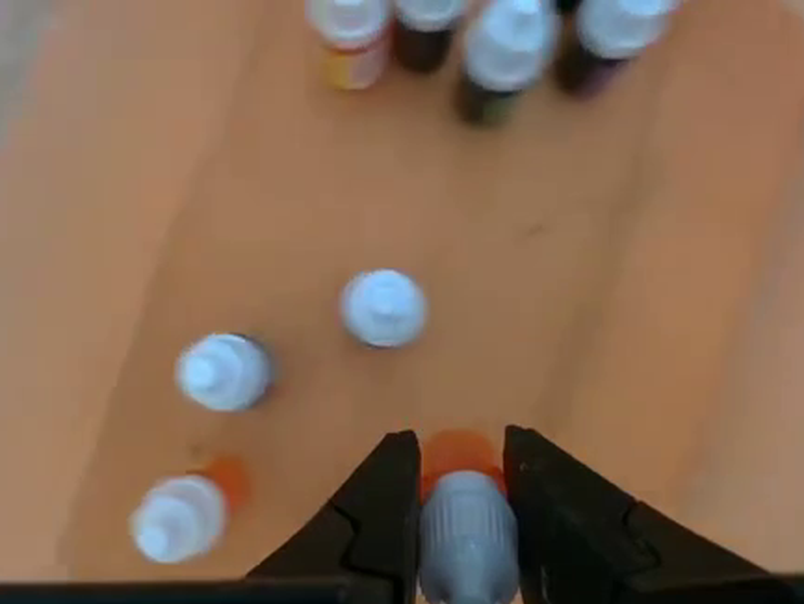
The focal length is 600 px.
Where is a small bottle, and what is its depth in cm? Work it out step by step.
Position in the image: (511, 36)
Edges: (464, 55), (543, 67)
Size in pixels = sqrt((543 - 464)**2 + (67 - 55)**2) = 80 px
True size ~ 1.9 cm
Depth = focal length * true size / size in pixels = 600 * 1.9 / 80 = 14.2 cm
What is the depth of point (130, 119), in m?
0.17
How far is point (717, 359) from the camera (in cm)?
18.0
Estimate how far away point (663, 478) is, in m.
0.18
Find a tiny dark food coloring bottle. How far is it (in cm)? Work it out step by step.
Position in the image: (420, 49)
Edges: (394, 36), (452, 36)
Size in pixels = 452 - 394 = 58 px
True size ~ 1.5 cm
Depth = focal length * true size / size in pixels = 600 * 1.5 / 58 = 15.5 cm
